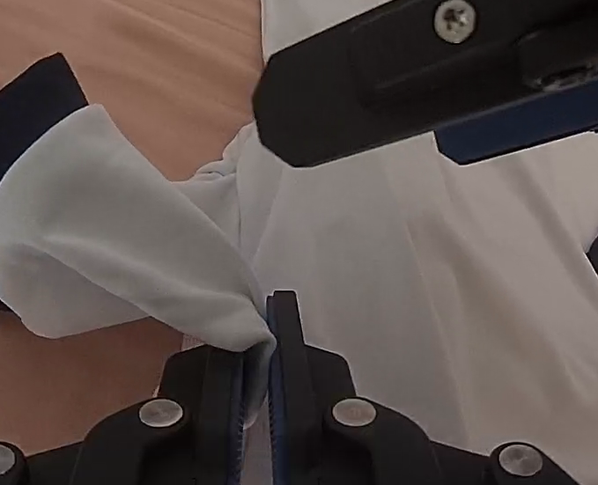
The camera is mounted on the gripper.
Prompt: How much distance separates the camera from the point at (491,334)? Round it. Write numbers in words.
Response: Eighteen centimetres

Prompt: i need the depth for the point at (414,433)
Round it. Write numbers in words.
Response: Eight centimetres

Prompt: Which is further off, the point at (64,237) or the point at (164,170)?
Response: The point at (164,170)

